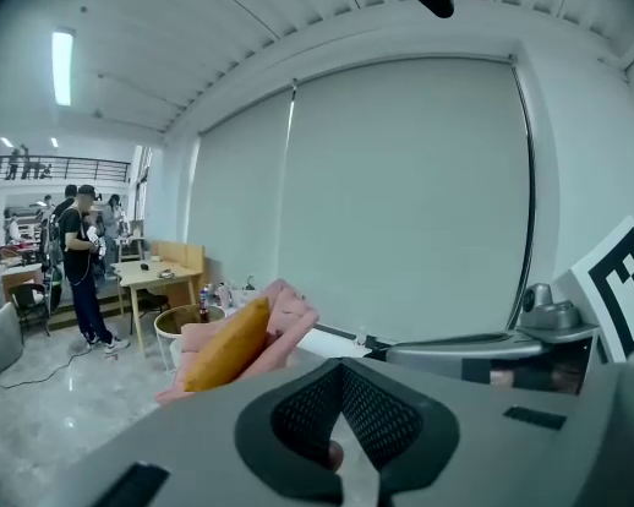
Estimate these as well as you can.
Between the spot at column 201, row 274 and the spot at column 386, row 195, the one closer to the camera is the spot at column 386, row 195.
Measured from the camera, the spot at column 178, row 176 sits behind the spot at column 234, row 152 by 14.0 inches.
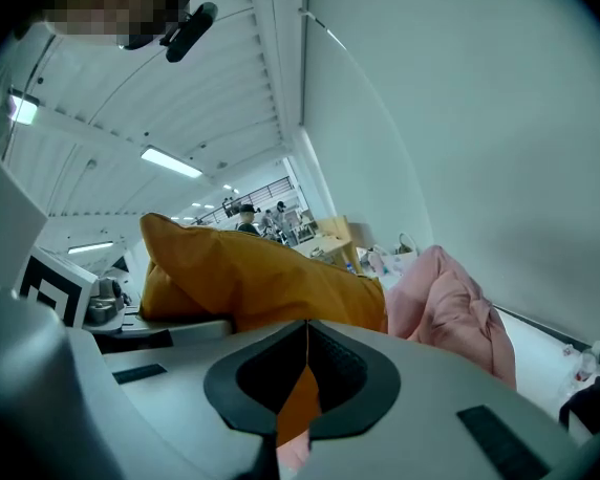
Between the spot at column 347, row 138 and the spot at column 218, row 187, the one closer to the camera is the spot at column 347, row 138.
